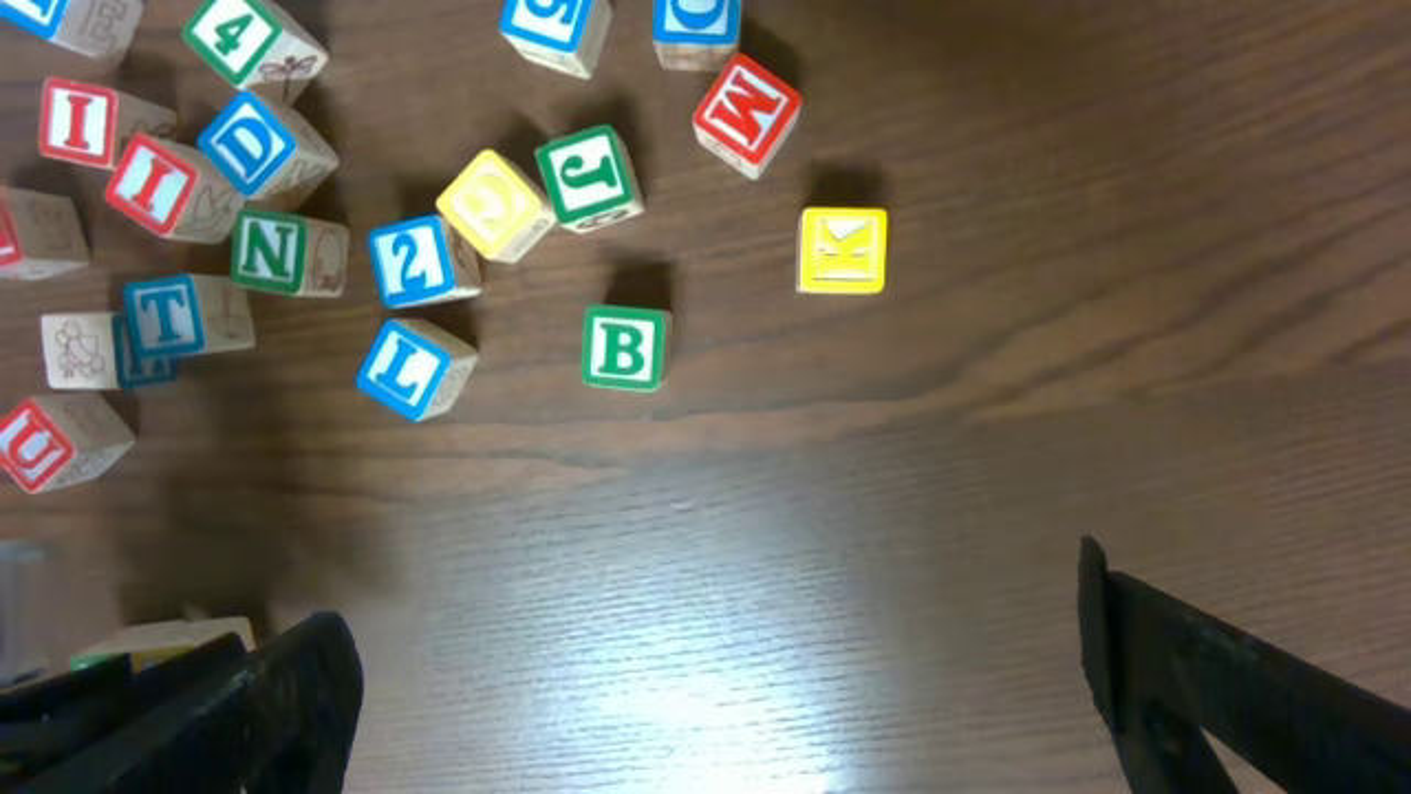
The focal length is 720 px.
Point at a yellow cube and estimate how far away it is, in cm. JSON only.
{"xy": [841, 232], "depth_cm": 26.0}
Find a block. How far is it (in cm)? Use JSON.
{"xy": [419, 367], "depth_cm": 27.6}
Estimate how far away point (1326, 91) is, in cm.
27.3
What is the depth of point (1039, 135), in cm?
28.1
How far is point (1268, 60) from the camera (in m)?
0.273
